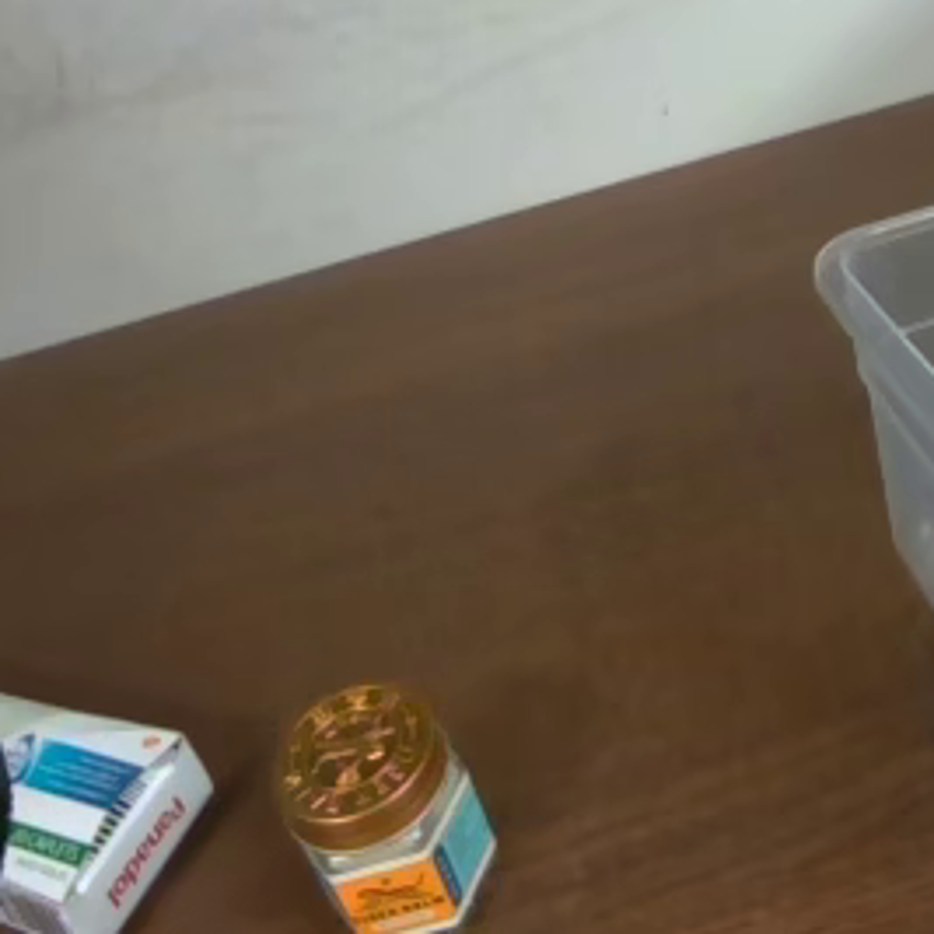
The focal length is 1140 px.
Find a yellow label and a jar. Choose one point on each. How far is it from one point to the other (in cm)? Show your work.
Yellow label: at (400, 900), depth ≈ 26.2 cm
Jar: at (376, 785), depth ≈ 25.3 cm
Difference in the image plane ≈ 3.1 cm
Depth difference = 26.2 - 25.3 = 0.9 cm
Distance = √(difference in the image plane² + depth difference²) = √(3.1² + 0.9²) = 3.2 cm
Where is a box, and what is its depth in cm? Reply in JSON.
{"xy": [106, 774], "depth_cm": 30.2}
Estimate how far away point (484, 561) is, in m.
0.39
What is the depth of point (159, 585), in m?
0.42
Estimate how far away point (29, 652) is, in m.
0.40
